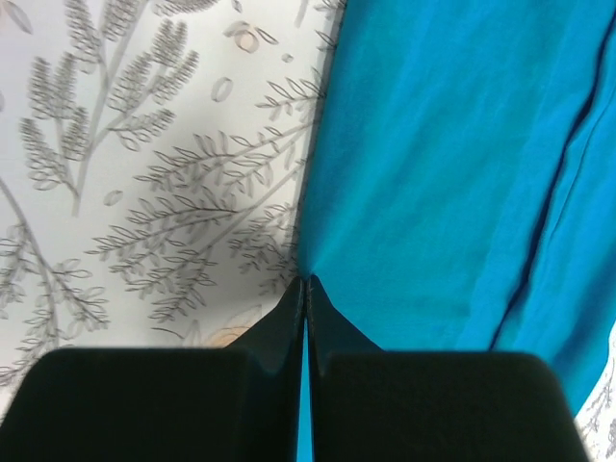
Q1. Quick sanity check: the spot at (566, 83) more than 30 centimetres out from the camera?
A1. no

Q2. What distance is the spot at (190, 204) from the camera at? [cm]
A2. ~12.4 centimetres

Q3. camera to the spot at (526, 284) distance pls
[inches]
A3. ~8.1 inches

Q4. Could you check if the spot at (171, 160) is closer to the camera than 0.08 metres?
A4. no

